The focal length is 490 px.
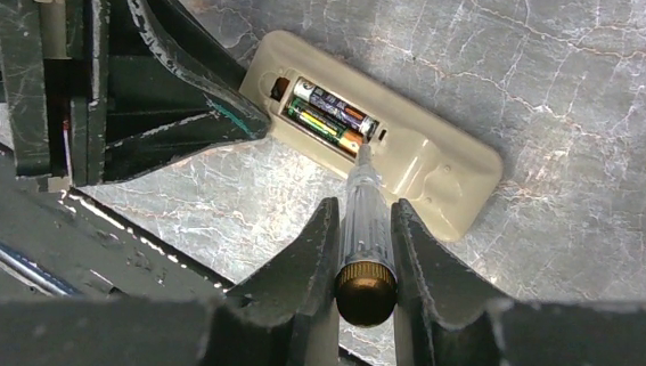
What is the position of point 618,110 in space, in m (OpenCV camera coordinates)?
(0.132, -0.032, 0.206)

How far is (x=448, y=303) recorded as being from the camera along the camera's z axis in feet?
0.243

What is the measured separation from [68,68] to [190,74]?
0.128 feet

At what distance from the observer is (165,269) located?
1.010 feet

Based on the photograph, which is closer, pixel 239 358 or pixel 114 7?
pixel 239 358

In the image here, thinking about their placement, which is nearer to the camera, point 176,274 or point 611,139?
point 611,139

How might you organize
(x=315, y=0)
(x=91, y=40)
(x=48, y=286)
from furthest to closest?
1. (x=48, y=286)
2. (x=315, y=0)
3. (x=91, y=40)

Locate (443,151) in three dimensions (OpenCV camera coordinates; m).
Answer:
(0.055, -0.014, 0.217)

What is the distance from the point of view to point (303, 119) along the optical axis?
23.8cm

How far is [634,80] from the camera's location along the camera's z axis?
0.201 meters

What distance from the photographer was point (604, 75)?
0.672 feet

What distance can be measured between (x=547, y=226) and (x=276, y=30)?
0.522 feet

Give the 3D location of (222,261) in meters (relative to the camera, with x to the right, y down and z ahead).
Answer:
(-0.056, 0.045, 0.293)

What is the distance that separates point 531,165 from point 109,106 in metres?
0.181

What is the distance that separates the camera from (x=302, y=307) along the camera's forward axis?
2.94 inches

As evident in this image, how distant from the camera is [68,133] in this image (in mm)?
182

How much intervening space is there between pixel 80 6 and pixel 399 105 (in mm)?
130

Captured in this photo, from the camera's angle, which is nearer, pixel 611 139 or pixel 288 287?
pixel 288 287

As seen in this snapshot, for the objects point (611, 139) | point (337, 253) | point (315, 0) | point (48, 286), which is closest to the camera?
point (337, 253)

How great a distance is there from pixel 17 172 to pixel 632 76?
0.246 m

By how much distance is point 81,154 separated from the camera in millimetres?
186

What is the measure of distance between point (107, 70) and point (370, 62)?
123 mm

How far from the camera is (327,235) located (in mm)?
113
